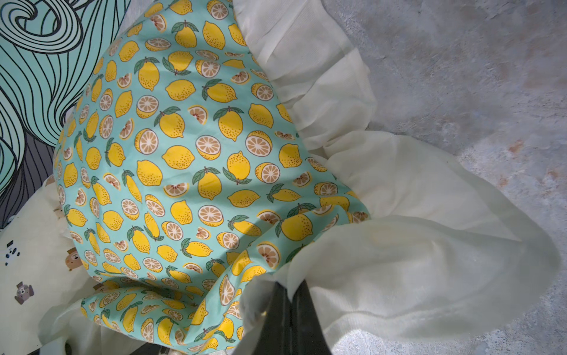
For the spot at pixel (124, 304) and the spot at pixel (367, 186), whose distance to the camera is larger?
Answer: The spot at pixel (124, 304) is the farther one.
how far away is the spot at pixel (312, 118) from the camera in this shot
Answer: Maybe 20.5 cm.
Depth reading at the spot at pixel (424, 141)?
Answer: That's 17.6 cm.
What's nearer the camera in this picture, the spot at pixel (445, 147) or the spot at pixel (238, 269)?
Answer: It looks like the spot at pixel (238, 269) is nearer.
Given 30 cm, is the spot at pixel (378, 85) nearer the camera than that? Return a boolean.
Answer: true
